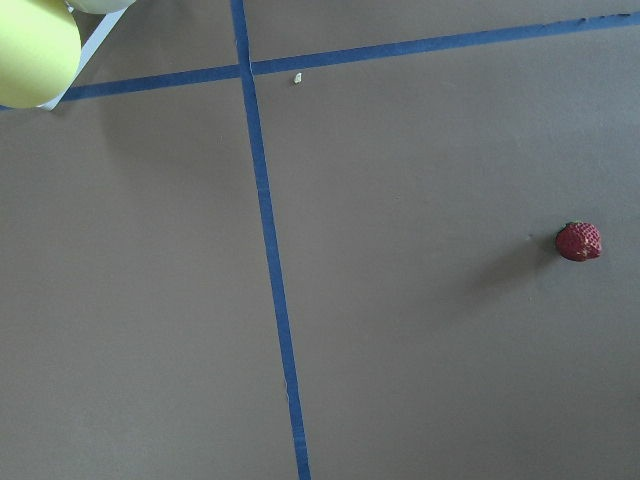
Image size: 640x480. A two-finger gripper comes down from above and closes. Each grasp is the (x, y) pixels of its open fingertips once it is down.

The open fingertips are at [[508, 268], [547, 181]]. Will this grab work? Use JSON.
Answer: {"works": false, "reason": "misses"}

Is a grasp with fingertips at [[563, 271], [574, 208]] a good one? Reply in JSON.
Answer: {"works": true}

